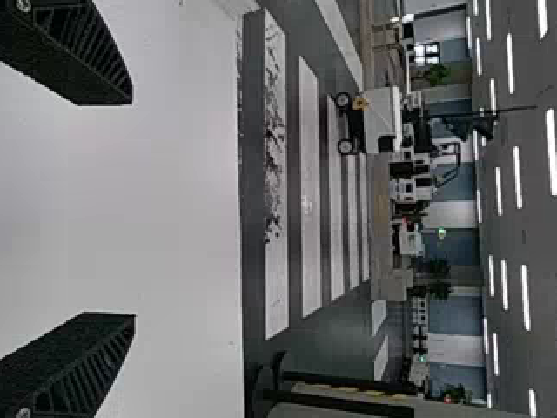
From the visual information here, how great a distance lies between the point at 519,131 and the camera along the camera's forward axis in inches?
287.66

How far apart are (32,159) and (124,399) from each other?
0.758ft

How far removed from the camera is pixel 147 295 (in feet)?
1.270

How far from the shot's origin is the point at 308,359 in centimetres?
320.0

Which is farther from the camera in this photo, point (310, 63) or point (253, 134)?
point (310, 63)

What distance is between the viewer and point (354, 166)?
5383 millimetres

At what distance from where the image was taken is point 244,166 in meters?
2.240

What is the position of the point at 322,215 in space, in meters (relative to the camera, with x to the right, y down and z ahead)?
(0.438, 0.060, 3.751)

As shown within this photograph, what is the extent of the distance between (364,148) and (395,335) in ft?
22.097

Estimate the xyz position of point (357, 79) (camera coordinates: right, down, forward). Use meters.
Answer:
(1.253, -2.055, 5.977)

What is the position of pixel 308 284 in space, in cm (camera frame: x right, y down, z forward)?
(26.3, 65.5, 327.6)

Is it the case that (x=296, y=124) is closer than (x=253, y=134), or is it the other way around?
(x=253, y=134)

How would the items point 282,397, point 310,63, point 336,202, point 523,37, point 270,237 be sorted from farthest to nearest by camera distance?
1. point 523,37
2. point 336,202
3. point 310,63
4. point 270,237
5. point 282,397

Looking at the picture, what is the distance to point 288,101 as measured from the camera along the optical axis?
298.9 centimetres

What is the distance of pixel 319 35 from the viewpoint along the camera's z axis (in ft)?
12.884

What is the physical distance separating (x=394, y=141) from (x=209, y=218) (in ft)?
13.310

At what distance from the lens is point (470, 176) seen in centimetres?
1231.8

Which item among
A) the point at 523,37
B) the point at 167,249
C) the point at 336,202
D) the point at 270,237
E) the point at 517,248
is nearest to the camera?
the point at 167,249

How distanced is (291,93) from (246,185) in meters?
1.163

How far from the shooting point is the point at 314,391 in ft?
9.231

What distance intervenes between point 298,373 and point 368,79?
539.9cm

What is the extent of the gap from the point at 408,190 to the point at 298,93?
20.732ft

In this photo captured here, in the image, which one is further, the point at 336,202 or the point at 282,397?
the point at 336,202
